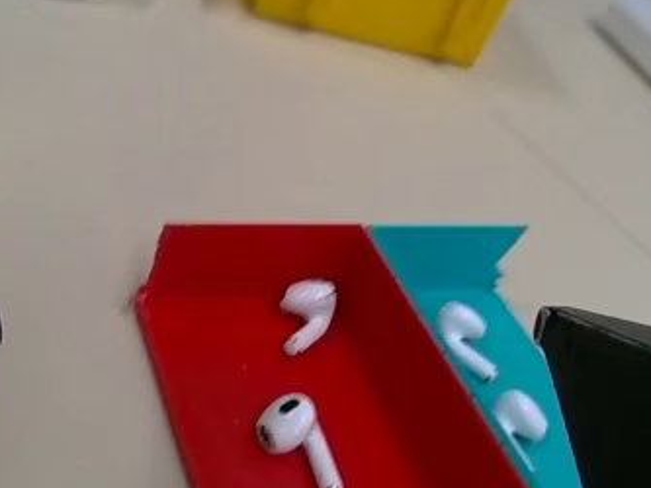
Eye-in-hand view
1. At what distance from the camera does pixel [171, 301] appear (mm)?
approx. 251 mm
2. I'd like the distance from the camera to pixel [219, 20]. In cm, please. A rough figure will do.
approx. 44 cm
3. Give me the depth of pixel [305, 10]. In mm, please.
approx. 460 mm
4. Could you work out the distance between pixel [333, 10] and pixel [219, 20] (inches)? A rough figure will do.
approx. 3 in
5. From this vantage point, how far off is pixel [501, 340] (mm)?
approx. 299 mm
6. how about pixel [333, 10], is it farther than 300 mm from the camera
yep
